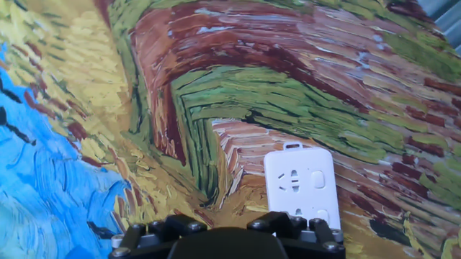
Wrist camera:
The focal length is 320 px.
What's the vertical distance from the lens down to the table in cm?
38.2

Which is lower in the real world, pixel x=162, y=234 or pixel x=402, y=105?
pixel x=402, y=105

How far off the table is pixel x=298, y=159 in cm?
2.7

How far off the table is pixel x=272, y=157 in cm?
2.6

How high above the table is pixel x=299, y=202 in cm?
2.8

